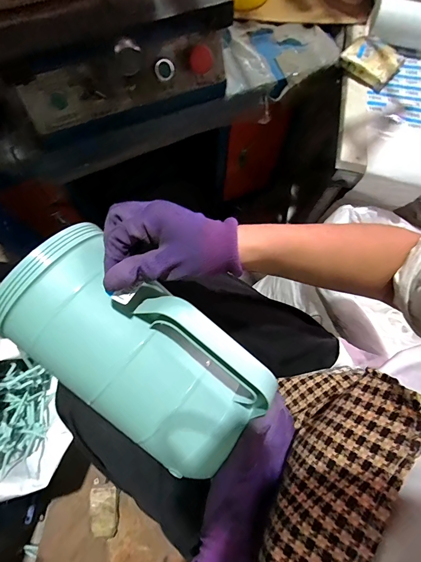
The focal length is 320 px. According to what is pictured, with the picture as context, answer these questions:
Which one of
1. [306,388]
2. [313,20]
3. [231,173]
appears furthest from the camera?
[231,173]

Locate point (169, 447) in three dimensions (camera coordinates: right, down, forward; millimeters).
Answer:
(-41, 167, 315)

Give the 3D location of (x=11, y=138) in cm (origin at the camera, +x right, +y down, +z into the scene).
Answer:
(-34.2, -24.5, 54.3)

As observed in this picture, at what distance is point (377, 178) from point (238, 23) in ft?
1.429

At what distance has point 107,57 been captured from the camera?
491mm

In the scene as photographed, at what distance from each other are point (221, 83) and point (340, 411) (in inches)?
22.51

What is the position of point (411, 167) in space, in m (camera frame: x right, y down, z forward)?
(0.344, -0.195, 0.541)

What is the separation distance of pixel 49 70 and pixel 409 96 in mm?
633

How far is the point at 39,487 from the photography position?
0.579 meters

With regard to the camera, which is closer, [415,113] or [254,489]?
[254,489]

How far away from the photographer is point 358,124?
57.3 cm

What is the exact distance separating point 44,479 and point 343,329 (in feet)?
2.039

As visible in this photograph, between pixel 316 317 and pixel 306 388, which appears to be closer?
pixel 306 388

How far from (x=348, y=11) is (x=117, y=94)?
518 millimetres

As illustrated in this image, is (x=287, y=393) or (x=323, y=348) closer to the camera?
(x=287, y=393)

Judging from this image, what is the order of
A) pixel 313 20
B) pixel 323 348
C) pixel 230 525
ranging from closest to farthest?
pixel 230 525, pixel 323 348, pixel 313 20

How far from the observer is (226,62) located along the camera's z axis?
2.056ft

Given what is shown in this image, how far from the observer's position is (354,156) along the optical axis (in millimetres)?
555

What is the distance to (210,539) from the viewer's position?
0.997 ft

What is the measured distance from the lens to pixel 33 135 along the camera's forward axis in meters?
0.537

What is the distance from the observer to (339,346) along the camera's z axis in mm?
467

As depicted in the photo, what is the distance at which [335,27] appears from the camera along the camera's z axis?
25.62 inches

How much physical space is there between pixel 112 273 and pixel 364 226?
0.268 m
